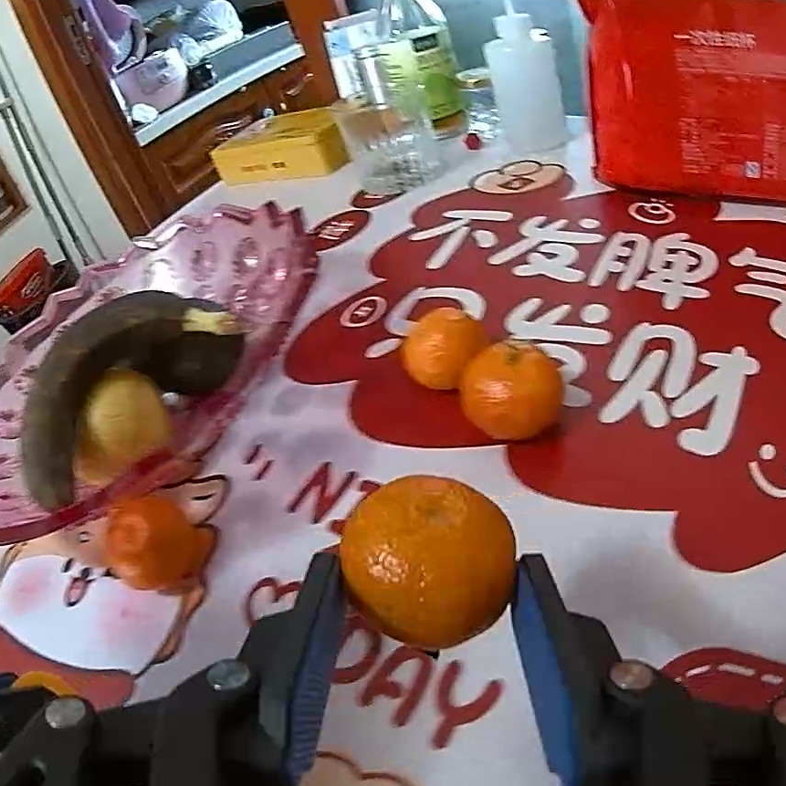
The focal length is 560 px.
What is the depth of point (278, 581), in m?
0.23
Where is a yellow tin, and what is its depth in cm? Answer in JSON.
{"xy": [279, 146], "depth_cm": 53.5}
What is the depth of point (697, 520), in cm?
20.1
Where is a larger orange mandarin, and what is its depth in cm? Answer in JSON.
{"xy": [427, 560], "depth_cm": 10.6}
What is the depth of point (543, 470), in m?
0.24
